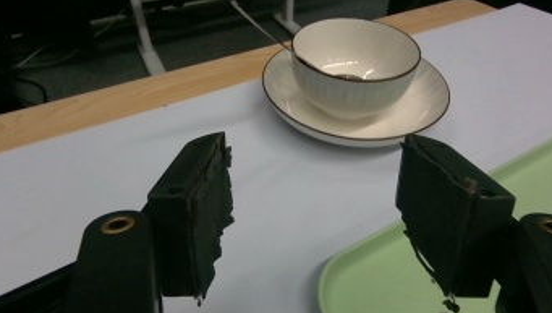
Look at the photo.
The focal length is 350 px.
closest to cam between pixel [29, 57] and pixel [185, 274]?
pixel [185, 274]
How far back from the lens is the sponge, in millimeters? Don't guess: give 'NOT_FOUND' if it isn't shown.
NOT_FOUND
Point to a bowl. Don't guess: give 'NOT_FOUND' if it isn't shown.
[355, 55]
